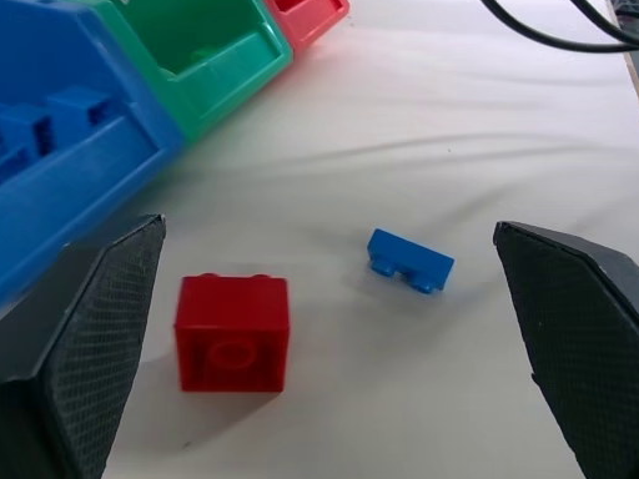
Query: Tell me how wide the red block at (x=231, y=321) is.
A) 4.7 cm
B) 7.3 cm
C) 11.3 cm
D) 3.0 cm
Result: D
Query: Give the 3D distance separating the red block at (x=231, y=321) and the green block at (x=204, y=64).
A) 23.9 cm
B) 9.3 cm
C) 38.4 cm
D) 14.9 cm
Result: D
